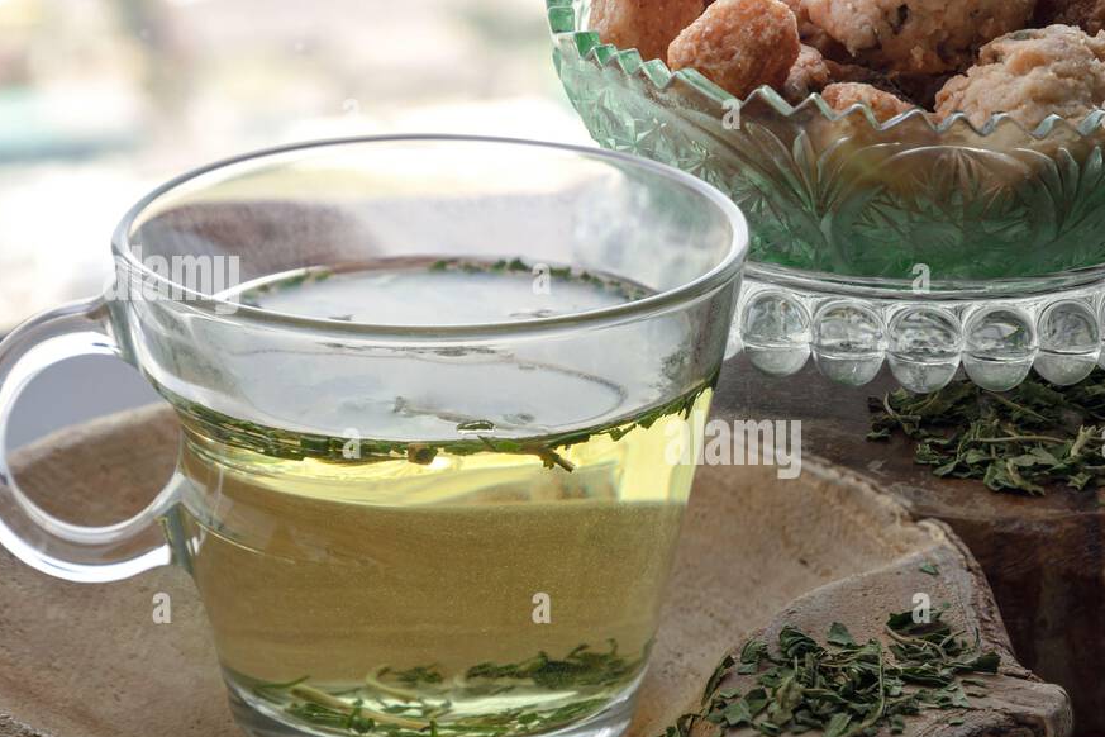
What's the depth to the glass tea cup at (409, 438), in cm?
That's 44.6 centimetres.
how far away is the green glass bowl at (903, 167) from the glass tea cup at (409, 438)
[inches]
Roughly 5.5 inches in a straight line.
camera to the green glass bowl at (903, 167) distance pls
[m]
The camera is 0.546 metres from the green glass bowl at (903, 167).
